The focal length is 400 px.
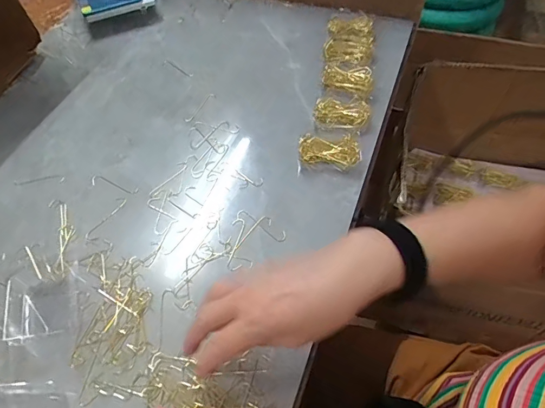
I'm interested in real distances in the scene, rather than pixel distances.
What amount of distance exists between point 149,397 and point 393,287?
0.235 meters

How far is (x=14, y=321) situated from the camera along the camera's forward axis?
41.1 centimetres

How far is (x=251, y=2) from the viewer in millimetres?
762

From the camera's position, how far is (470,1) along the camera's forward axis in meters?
1.569

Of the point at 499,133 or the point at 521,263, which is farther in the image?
the point at 499,133

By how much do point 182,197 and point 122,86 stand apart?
9.63 inches

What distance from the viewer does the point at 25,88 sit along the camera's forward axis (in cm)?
64.1

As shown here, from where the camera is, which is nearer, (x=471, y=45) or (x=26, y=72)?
(x=26, y=72)

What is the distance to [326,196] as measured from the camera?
482mm

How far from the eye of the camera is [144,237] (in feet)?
1.515

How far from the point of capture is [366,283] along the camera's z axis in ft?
0.925

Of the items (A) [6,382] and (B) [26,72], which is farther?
(B) [26,72]

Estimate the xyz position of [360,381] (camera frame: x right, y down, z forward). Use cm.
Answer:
(12.3, 24.8, 56.5)

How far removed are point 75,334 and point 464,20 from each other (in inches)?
70.58

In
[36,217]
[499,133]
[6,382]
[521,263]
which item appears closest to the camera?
[521,263]

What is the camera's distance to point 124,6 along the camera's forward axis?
2.383 feet

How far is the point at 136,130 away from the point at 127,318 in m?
0.274

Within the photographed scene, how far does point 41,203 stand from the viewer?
501 millimetres

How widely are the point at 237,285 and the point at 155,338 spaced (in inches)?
5.21

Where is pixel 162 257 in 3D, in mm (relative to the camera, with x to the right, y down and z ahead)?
(-121, 59, 445)

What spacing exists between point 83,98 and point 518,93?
764 millimetres

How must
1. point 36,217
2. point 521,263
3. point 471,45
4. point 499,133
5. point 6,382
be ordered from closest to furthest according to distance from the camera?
1. point 521,263
2. point 6,382
3. point 36,217
4. point 499,133
5. point 471,45

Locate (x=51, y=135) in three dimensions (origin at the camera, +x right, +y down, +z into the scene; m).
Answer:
(-0.309, -0.097, 0.567)
